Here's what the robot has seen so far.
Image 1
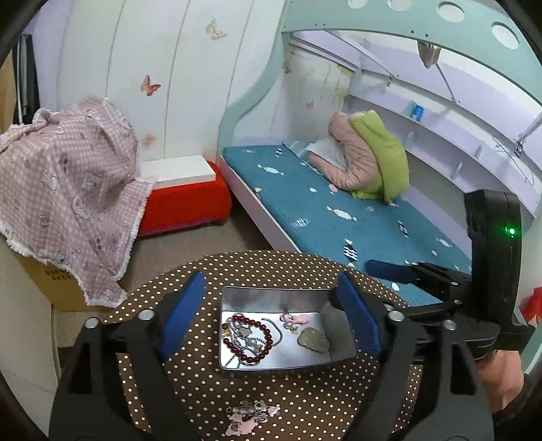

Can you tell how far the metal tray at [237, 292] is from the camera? 22.0 cm
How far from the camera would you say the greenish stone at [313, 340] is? 24.0 cm
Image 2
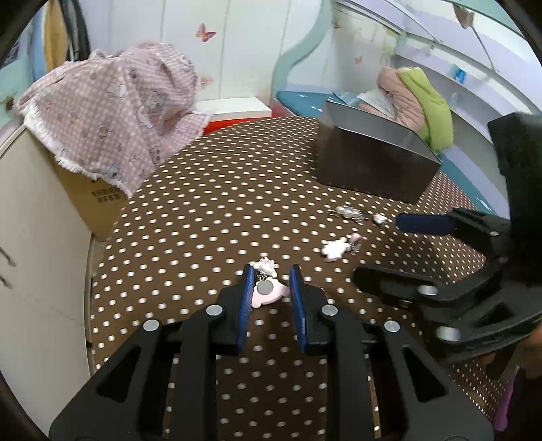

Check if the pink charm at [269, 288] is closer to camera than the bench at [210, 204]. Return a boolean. True
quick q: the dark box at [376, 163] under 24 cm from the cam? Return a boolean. True
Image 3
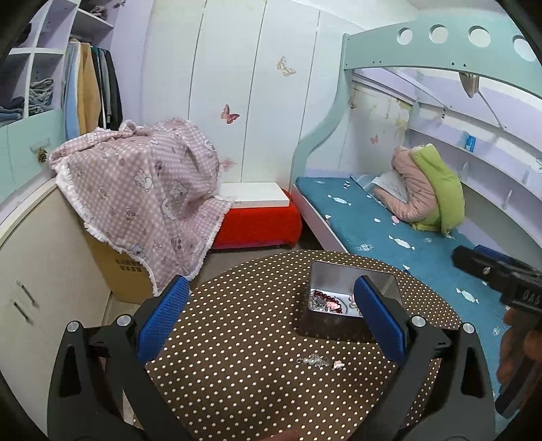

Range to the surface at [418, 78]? 126.5 cm
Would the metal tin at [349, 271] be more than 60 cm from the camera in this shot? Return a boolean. False
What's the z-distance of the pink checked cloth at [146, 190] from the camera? 60.8 cm
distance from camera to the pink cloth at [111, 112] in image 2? 44.2 cm
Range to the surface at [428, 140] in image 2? 100.0 cm
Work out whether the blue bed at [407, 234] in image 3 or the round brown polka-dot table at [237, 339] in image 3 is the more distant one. The blue bed
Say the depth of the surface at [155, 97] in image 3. 101.9 cm
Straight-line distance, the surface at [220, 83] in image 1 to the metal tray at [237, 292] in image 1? 131.3 cm
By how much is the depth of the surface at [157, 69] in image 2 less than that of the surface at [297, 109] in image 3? 72.9 cm
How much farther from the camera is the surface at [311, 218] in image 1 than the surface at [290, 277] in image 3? 60.0 cm
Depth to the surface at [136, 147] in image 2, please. 53.9 cm
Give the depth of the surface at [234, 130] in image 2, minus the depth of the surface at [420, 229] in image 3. -84.5 cm
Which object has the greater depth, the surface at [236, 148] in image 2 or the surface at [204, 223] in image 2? The surface at [236, 148] in image 2
